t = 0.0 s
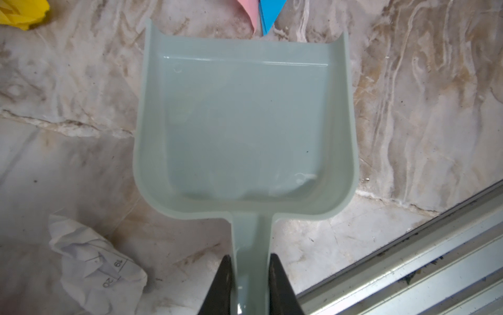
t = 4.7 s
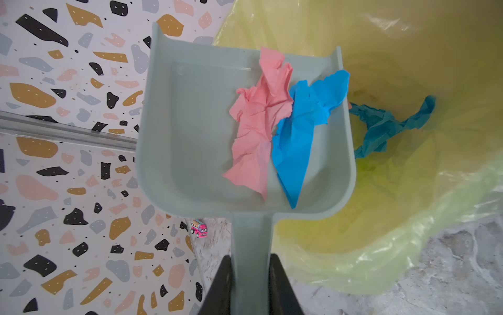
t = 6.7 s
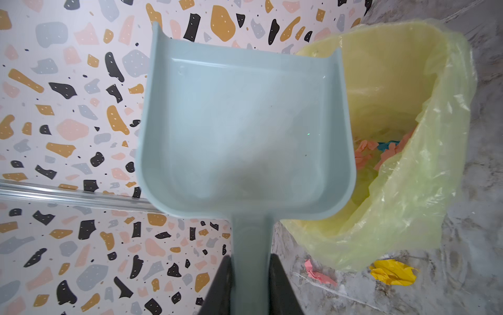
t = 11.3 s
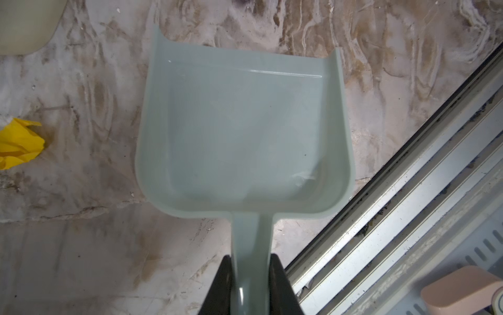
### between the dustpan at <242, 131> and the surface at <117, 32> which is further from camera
The surface at <117, 32>, it's more distant.

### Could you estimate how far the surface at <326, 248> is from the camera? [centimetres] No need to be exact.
Depth: 18 cm.

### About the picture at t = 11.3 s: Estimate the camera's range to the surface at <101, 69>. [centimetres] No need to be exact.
The surface at <101, 69> sits about 16 cm away.

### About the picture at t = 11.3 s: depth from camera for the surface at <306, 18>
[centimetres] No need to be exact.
Roughly 16 cm.

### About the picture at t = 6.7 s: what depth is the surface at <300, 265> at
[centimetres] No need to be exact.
Looks like 48 cm.

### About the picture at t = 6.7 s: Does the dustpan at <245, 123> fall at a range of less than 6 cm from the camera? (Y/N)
N

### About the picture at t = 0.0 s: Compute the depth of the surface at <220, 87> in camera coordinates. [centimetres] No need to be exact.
Around 13 cm.

